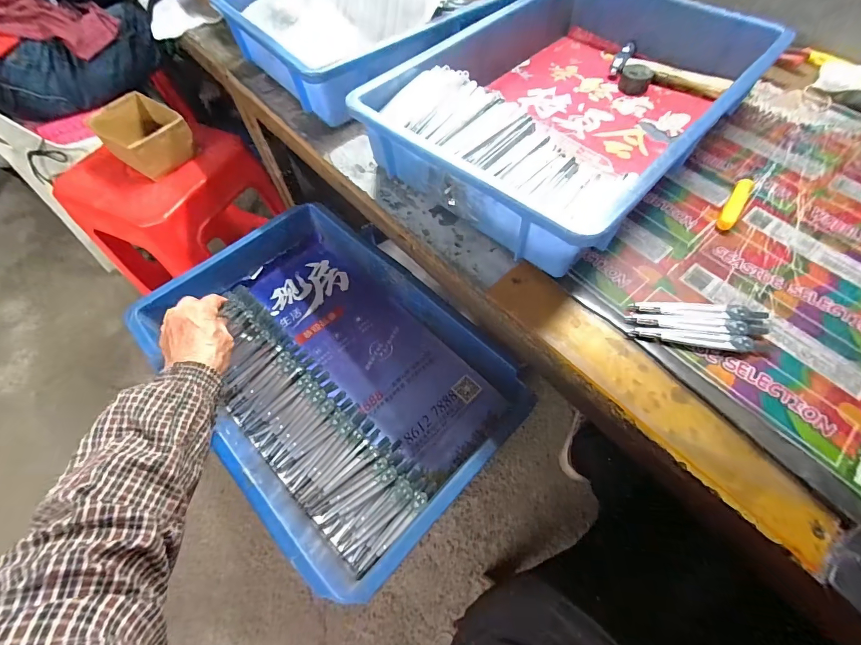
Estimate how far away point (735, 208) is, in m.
0.382
